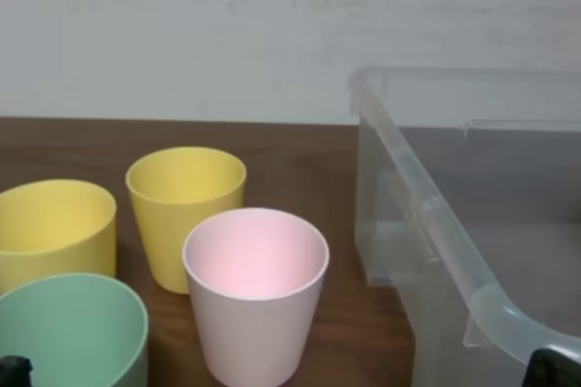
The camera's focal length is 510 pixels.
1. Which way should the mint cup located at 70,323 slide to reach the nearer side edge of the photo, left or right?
Left
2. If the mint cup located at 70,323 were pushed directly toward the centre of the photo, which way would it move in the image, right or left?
Right
